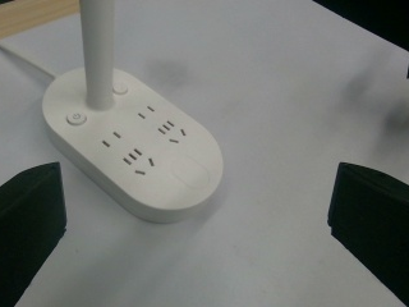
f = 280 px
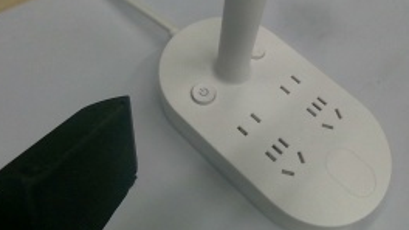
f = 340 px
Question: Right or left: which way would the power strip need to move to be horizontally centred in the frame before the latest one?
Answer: Right.

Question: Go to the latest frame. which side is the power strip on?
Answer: Right.

